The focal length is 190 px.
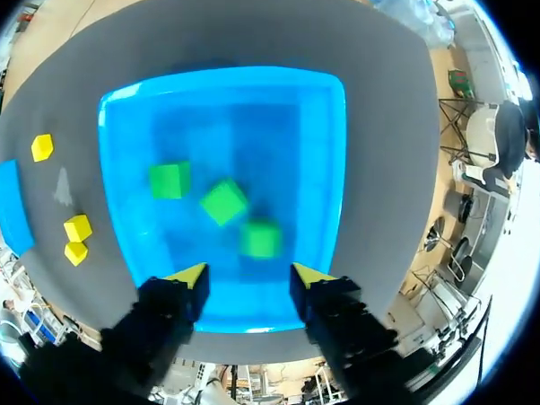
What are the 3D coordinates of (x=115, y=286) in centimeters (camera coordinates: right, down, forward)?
(-25.7, 14.5, 21.7)

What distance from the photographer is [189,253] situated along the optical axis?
20.1 centimetres

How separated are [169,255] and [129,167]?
0.117 meters

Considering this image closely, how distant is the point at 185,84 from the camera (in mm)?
89

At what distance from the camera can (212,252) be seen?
0.203 meters

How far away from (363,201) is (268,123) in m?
0.142

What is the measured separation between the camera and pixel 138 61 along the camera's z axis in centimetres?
12.5

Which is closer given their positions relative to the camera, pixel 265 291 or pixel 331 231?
pixel 331 231

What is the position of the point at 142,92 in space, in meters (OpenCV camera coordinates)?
(-0.080, -0.070, 0.085)

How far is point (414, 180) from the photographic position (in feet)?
0.691

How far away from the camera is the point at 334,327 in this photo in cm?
6.5

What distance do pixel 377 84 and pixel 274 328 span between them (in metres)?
0.292

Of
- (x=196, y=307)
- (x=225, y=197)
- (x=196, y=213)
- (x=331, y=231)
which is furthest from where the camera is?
(x=196, y=213)

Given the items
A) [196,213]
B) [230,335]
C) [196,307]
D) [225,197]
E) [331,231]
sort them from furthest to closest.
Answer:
[230,335] > [196,213] > [225,197] > [331,231] > [196,307]

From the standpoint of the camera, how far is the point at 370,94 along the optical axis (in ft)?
0.550

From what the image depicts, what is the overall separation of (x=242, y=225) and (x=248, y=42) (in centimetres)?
19.3

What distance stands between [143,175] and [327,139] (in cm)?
16.1

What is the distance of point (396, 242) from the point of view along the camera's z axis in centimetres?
24.2

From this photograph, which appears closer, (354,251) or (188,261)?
(188,261)

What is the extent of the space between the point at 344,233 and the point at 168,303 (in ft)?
0.668

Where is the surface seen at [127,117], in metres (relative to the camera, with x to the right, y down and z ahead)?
(-0.112, -0.068, 0.108)

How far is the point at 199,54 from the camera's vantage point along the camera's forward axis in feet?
0.449

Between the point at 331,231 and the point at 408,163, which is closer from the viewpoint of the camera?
the point at 331,231
